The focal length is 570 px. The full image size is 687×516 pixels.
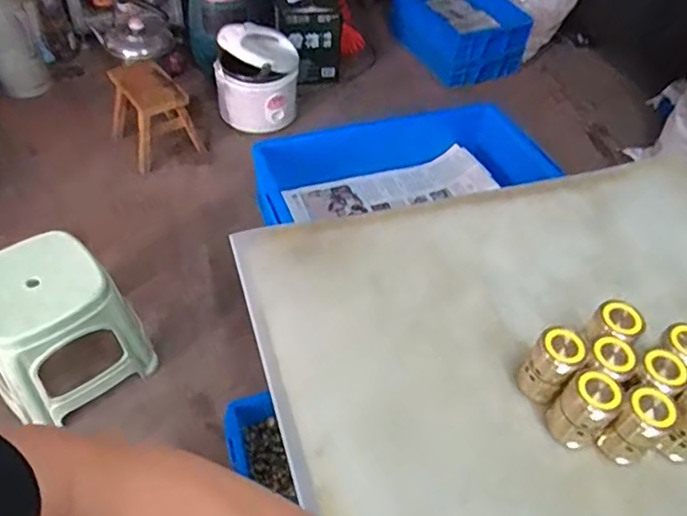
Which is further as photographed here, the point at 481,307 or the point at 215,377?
the point at 215,377

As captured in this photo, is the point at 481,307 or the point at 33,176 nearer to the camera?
the point at 481,307

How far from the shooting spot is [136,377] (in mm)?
1285

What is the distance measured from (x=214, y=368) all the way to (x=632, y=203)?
1.00 metres

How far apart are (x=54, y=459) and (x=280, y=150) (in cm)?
76.5

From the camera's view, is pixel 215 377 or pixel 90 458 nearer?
pixel 90 458

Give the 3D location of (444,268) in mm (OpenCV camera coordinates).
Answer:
(103, 11, 575)

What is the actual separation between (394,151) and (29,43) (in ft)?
5.49

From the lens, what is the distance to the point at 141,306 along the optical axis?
146.3 centimetres

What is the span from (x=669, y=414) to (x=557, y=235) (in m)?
0.25

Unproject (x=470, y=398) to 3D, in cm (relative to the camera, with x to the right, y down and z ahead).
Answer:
(10.8, 11.9, 48.1)

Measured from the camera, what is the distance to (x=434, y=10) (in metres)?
2.46

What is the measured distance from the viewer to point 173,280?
1558 millimetres

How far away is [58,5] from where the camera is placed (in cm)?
235.1

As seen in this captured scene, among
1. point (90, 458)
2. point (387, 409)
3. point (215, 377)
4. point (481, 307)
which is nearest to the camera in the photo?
point (90, 458)

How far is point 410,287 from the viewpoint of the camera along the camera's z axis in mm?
561

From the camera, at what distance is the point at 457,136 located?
1.13 meters

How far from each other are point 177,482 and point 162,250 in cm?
140.9

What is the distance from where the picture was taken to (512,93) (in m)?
2.41

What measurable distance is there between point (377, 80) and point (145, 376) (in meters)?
1.54

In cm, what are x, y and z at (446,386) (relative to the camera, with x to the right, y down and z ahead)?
(8.8, 11.0, 48.6)

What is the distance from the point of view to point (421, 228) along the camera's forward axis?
2.019 feet

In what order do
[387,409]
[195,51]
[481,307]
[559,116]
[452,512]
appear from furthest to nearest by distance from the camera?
[559,116], [195,51], [481,307], [387,409], [452,512]
